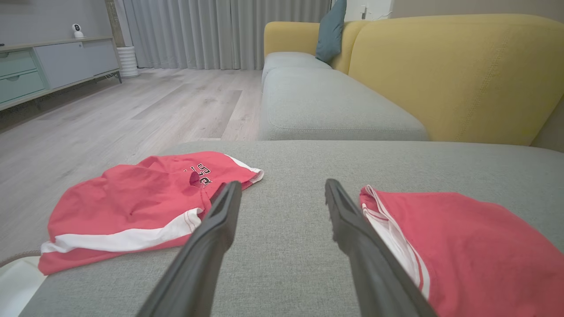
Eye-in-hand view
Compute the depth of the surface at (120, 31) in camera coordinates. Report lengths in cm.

It's roughly 264.3 centimetres from the lens.

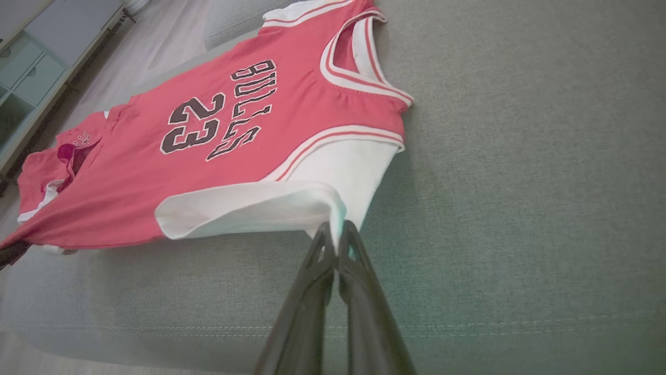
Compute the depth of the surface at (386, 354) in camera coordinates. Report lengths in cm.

It's roughly 5.7 centimetres from the lens.

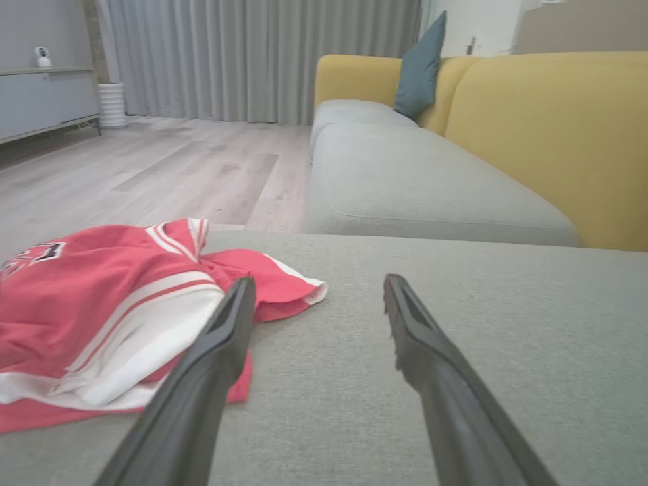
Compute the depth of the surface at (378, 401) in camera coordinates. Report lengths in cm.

It's roughly 23.4 centimetres from the lens.

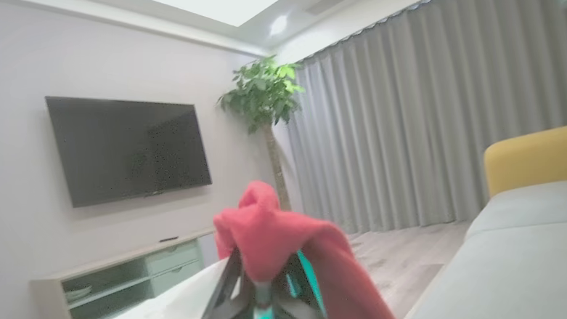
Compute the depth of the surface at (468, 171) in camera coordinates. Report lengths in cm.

It's roughly 351.0 centimetres from the lens.

